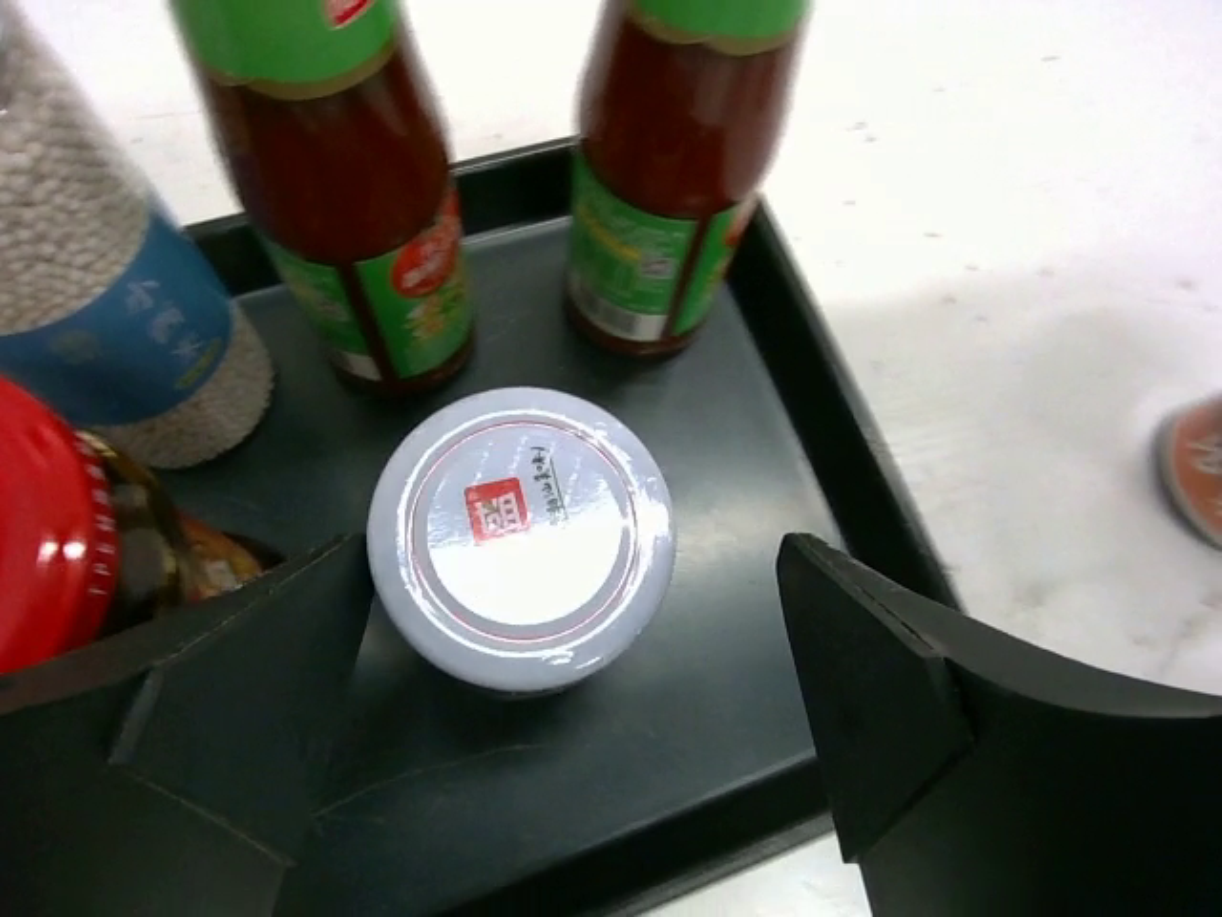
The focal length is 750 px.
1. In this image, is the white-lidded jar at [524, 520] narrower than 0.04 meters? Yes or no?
No
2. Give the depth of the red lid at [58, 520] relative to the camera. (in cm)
Around 10.2 centimeters
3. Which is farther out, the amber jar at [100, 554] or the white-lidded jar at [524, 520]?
The white-lidded jar
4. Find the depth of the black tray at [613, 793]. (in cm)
Around 22.1 centimeters
